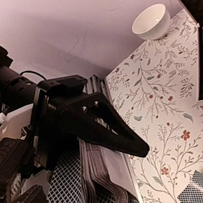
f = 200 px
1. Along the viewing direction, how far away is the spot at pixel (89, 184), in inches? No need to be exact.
5 in
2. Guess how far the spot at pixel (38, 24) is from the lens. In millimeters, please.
585 mm
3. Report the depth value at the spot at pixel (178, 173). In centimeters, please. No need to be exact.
32 cm
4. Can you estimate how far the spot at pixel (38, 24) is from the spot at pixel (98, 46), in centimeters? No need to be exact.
21 cm
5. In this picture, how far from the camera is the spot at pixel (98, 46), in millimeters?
659 mm
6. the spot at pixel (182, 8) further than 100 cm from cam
No
